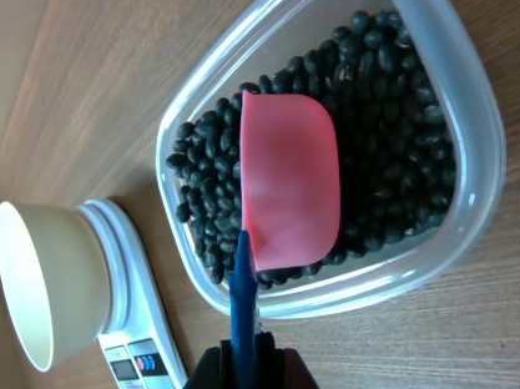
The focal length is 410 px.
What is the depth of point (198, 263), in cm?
21.3
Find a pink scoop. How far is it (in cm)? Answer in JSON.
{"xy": [288, 140], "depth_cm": 13.8}
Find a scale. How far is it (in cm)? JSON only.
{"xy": [136, 340], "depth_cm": 40.8}
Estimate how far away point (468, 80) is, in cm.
10.8
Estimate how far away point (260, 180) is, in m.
0.133
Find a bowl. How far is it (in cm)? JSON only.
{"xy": [286, 25], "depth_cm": 15.7}
